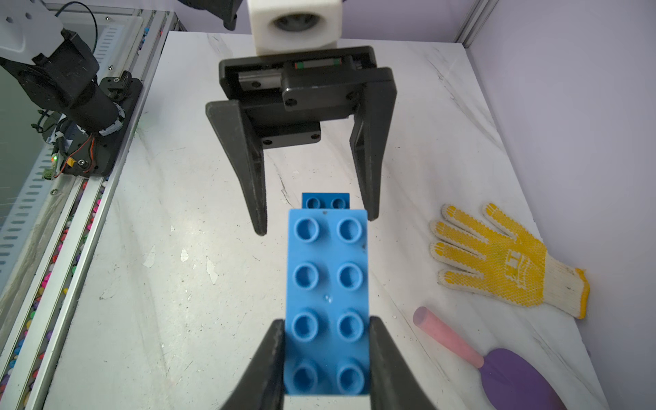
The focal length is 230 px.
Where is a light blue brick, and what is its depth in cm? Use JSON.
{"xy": [326, 320], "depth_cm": 8.6}
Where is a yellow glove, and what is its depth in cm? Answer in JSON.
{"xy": [509, 267], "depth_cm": 36.3}
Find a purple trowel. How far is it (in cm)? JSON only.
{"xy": [516, 386], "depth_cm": 29.9}
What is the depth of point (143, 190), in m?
0.371
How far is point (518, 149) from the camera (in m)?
0.462
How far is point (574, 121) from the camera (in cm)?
36.8
